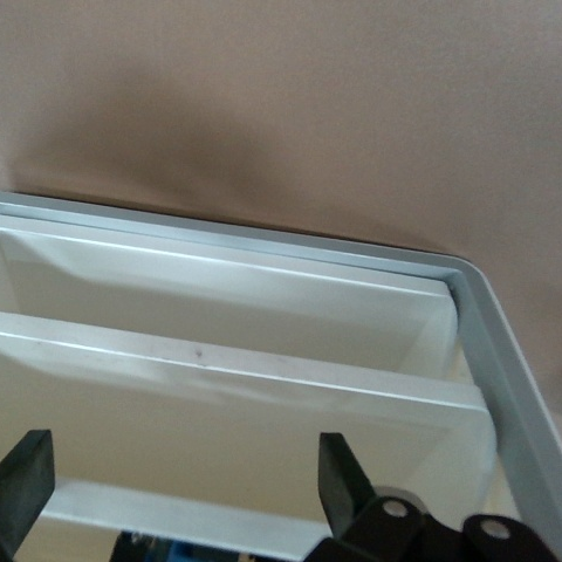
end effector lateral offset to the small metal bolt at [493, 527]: 7.1 centimeters to the right.
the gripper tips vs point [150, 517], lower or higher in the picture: Higher.
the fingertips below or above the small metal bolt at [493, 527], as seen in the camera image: Above.
